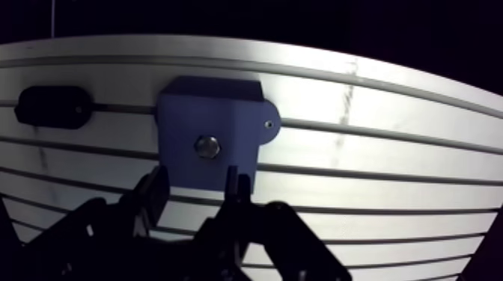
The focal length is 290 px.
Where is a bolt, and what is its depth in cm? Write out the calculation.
Pixel: (206, 146)
Endpoints: (194, 147), (220, 147)
Size in the image = 220 - 194 = 26 px
True size: about 1.8 cm
Depth = focal length * true size / size in the image = 290 * 1.8 / 26 = 20.1 cm
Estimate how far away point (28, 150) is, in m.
0.286
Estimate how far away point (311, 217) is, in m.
0.320
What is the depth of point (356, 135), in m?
0.276
